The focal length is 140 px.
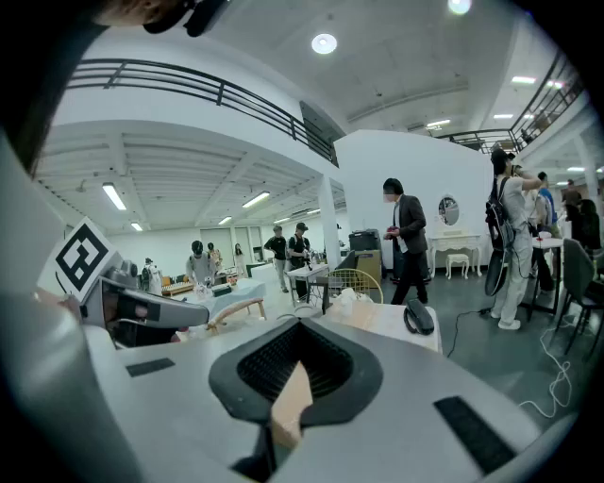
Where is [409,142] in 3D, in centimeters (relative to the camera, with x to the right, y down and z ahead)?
(225.6, -216.1, 219.3)

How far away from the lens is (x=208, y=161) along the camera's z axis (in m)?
1.862

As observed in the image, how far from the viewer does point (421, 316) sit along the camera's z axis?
1.215ft

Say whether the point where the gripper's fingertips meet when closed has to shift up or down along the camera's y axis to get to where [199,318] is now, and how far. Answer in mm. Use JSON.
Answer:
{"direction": "down", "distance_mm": 35}

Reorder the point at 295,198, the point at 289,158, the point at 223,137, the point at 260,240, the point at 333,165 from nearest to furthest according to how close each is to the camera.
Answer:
the point at 223,137, the point at 289,158, the point at 333,165, the point at 295,198, the point at 260,240

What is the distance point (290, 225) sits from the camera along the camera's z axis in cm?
495.9

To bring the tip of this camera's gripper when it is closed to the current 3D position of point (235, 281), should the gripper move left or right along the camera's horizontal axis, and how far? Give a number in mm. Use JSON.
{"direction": "left", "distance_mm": 975}

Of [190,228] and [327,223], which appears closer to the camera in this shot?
[327,223]

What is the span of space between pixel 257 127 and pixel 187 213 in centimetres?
350.4

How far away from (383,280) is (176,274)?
6.289 meters

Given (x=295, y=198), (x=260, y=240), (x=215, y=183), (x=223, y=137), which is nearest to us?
(x=223, y=137)

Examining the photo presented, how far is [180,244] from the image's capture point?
4.242 meters

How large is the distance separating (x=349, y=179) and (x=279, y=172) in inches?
63.74

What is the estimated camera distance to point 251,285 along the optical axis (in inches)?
80.70

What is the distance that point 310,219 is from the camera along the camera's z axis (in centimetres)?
486.4

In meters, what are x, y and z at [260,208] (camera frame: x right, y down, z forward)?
(-1.300, -1.148, 4.216)

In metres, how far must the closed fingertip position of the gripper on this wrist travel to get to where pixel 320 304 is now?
0.593

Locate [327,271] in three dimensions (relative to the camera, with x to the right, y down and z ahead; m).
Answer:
(0.467, 0.491, 2.624)

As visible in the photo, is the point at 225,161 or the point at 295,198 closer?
the point at 225,161

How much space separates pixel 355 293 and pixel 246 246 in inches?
178.79

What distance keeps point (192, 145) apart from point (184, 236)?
4.197 metres

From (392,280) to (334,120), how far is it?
185.11 inches

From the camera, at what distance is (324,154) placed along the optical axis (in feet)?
10.392

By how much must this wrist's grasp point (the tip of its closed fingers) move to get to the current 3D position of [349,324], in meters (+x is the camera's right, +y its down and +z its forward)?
(0.198, 0.264, 0.407)

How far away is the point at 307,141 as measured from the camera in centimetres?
266.5

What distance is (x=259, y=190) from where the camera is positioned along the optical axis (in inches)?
129.65

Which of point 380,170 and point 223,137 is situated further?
point 380,170
